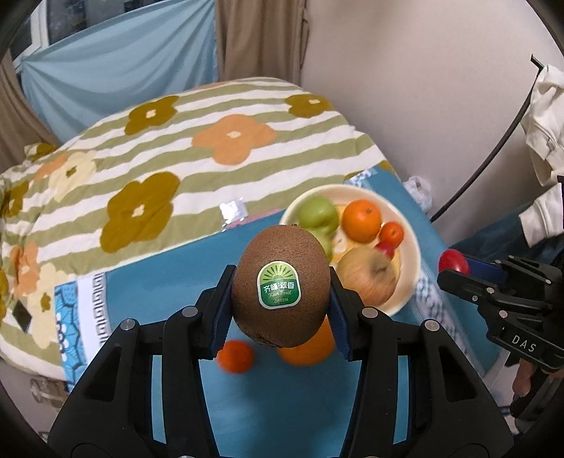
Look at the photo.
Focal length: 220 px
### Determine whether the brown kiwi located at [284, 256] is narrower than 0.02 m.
No

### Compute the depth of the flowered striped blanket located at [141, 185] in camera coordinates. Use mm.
557 mm

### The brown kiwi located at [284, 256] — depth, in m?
0.094 m

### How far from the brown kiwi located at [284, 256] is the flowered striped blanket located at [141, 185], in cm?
63.6 cm

